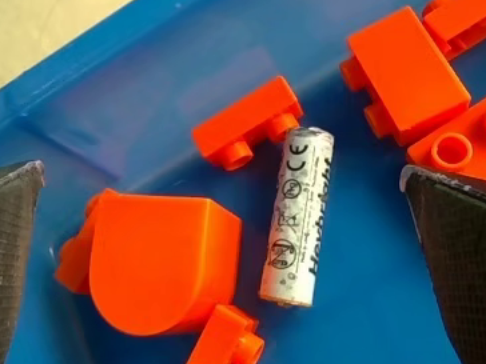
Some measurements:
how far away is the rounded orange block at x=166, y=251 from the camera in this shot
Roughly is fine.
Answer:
About 130 millimetres.
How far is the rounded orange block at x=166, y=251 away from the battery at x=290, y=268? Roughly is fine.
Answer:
About 32 millimetres.
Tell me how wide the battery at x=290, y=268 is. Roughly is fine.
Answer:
About 12 millimetres.
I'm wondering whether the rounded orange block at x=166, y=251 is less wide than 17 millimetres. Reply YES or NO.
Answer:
NO.
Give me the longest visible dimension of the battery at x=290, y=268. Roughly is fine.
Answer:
About 47 millimetres.
